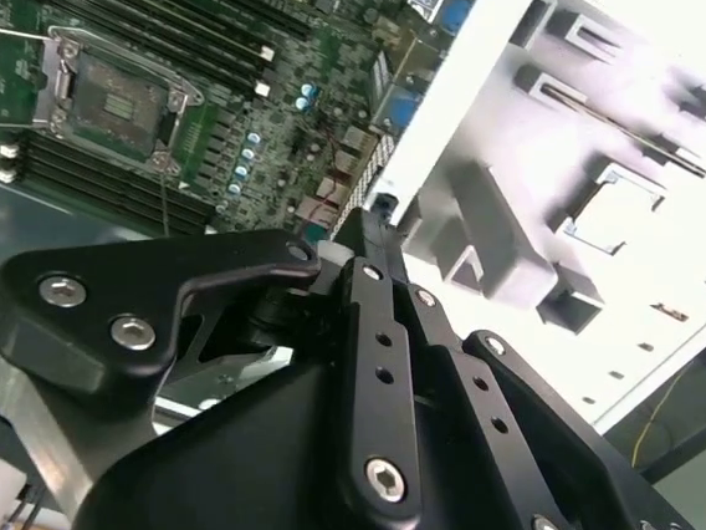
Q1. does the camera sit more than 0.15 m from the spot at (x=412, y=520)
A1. no

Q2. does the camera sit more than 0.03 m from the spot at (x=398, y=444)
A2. yes

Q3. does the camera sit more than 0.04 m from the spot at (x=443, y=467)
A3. yes

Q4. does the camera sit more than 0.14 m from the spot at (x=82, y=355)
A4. no

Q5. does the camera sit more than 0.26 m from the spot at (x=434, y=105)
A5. no

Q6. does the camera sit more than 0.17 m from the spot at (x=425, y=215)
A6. yes

